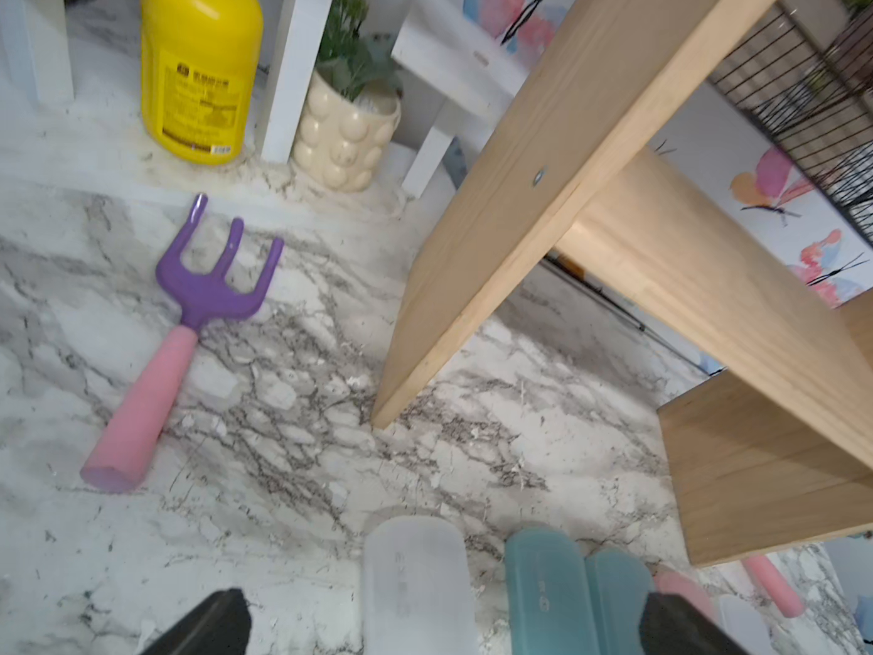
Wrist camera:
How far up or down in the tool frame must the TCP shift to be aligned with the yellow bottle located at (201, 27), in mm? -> Up by 153 millimetres.
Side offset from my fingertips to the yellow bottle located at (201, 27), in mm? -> Left by 158 millimetres.
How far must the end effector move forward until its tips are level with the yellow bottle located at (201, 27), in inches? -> Around 11.0 inches.
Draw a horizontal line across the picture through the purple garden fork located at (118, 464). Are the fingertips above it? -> No.
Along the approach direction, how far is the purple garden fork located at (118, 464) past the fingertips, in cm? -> Around 11.2 centimetres.
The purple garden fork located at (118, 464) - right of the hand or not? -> No.
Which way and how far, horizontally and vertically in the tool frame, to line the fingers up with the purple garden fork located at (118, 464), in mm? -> Left by 167 millimetres / down by 49 millimetres.
